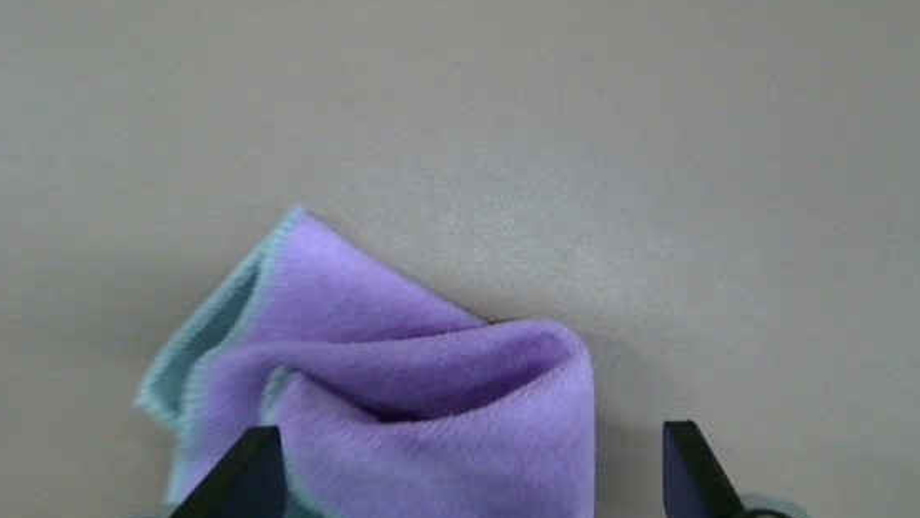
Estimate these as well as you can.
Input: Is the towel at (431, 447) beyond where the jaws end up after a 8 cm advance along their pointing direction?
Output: no
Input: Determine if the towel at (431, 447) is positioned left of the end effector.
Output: yes
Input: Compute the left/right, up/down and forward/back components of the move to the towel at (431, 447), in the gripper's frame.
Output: 1.6 cm left, 2.2 cm down, 3.5 cm forward
